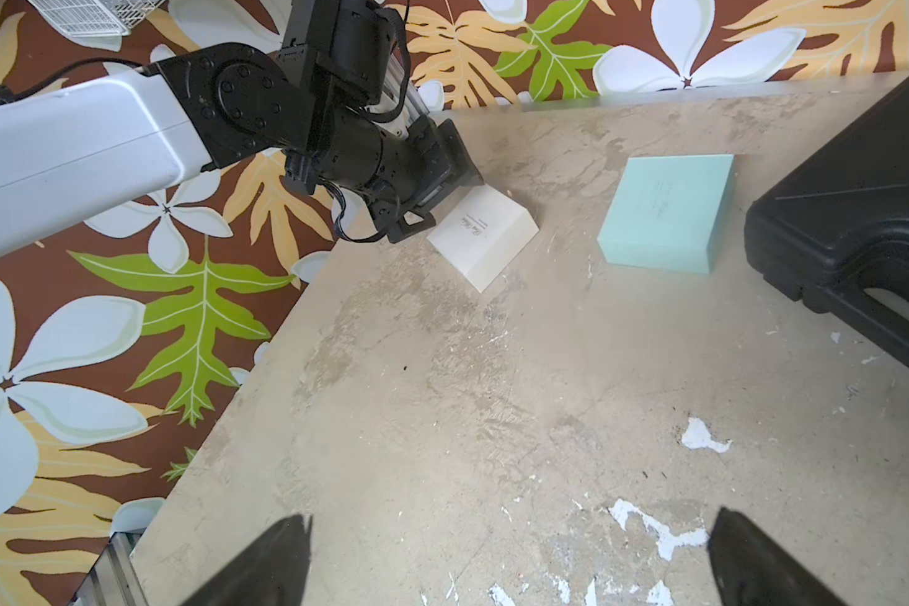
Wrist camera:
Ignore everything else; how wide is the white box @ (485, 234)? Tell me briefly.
Looks like 0.093m.
